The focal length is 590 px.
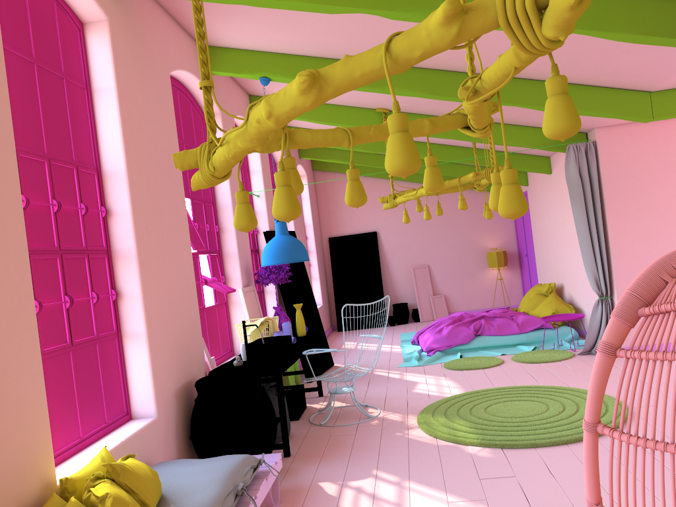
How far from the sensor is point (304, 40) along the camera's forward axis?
223 inches

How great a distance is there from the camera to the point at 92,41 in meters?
4.22

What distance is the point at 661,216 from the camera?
7.37 metres

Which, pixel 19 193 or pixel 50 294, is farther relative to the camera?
pixel 50 294

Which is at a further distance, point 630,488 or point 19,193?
point 630,488

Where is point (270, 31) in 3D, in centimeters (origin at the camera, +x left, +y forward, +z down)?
(64, 553, -216)

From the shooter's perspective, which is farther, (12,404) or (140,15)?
(140,15)

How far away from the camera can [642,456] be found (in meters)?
1.44

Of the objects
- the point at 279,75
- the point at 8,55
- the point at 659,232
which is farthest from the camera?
the point at 659,232

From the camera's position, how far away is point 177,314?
4.79 metres

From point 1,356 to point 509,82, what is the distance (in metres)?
5.10

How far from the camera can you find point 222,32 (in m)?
5.76

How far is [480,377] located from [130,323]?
15.0 ft

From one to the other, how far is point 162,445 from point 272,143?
267cm

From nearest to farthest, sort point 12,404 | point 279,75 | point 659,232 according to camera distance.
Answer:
point 12,404 → point 279,75 → point 659,232

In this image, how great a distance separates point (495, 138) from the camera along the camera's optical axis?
311 inches

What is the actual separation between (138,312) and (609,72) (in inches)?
181

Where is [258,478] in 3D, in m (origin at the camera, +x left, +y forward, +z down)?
(0.52, 3.85, 1.44)

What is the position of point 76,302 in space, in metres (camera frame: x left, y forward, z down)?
(1.67, 3.74, 0.27)

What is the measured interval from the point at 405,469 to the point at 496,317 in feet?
17.4

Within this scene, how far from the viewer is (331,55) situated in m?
6.01

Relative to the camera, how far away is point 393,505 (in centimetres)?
391

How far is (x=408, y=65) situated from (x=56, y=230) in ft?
9.11
